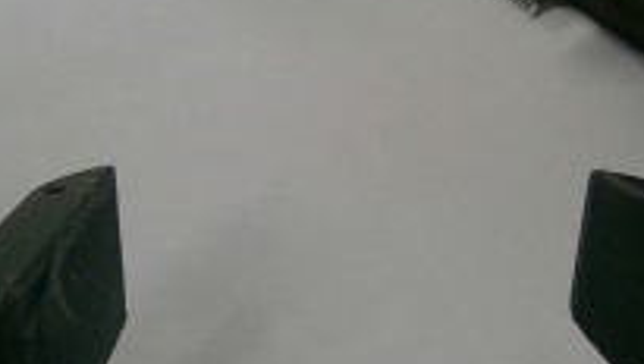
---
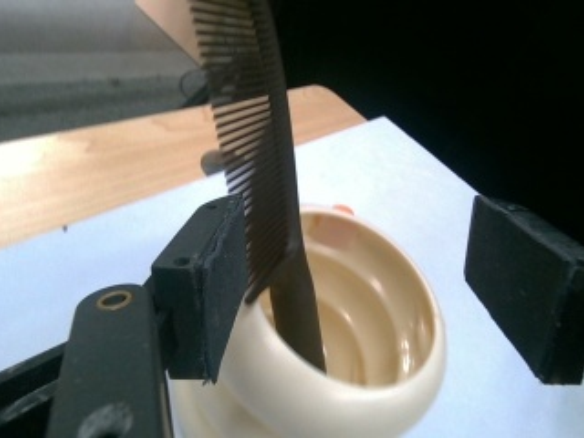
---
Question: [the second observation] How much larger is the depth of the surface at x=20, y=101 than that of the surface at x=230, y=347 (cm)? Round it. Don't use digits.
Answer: one hundred twelve centimetres

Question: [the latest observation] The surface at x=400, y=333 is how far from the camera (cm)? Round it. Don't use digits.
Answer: eighteen centimetres

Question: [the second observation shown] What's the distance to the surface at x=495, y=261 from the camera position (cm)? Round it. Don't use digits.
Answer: nine centimetres

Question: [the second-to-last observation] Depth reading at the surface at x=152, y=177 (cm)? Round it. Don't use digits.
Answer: eighteen centimetres

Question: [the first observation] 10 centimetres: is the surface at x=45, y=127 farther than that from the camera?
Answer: yep

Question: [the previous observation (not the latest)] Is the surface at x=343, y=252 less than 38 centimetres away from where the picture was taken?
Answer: yep

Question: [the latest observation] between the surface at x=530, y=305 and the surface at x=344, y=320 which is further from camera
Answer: the surface at x=344, y=320

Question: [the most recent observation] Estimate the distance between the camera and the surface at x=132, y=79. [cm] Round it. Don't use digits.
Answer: one hundred fifty-two centimetres

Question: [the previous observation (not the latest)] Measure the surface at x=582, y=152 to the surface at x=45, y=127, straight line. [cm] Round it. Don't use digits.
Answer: eighteen centimetres

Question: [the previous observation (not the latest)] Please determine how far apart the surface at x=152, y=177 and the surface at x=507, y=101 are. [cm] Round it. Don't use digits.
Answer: fourteen centimetres

